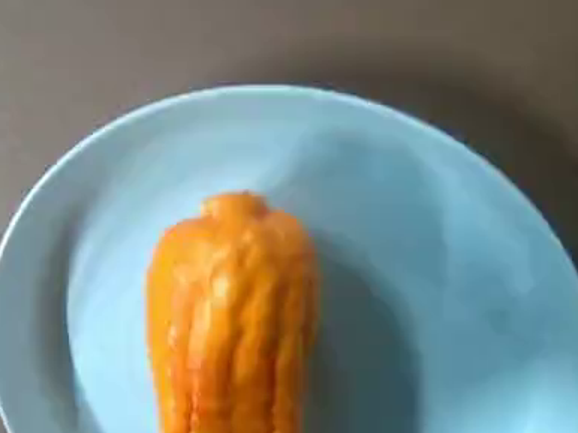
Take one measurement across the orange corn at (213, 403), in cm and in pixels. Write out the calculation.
Physical size: about 3.6 cm
Opposite edges: (159, 403), (301, 403)
Apparent size = 301 - 159 = 142 px
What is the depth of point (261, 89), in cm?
14.5
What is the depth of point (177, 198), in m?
0.173
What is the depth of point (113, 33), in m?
0.162
